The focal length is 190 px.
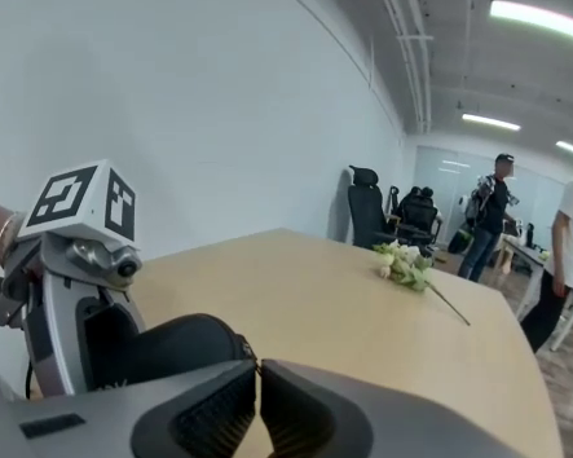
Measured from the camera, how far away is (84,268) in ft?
0.318

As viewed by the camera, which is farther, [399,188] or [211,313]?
[399,188]

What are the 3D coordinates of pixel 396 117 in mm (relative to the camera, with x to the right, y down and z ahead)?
(1881, -1933, 3030)

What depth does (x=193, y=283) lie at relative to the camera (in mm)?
410

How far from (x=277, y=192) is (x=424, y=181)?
4630 mm

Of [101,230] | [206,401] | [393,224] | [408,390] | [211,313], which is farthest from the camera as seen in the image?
[393,224]

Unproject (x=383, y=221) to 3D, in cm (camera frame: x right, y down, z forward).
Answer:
(84.5, -7.8, 166.3)

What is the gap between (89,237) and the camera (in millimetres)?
99

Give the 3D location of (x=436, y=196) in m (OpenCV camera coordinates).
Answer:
(3.402, -0.839, 4.011)

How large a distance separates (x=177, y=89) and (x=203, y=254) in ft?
1.804

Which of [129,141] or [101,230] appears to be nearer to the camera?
[101,230]

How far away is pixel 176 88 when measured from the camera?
0.514 m

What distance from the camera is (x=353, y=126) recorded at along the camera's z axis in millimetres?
1642

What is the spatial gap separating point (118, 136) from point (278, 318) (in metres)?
0.622

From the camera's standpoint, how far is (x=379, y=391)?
0.056 meters

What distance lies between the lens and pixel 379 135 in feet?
7.616

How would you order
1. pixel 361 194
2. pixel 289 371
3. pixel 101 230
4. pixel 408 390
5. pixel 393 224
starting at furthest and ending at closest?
pixel 393 224
pixel 361 194
pixel 408 390
pixel 101 230
pixel 289 371

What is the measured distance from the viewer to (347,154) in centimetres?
161.1

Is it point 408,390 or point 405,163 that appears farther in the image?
point 405,163

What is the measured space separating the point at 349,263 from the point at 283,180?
0.579m

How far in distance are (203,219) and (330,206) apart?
106.3 cm

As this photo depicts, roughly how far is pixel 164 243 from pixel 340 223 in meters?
1.482

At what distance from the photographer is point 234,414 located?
6.3 cm
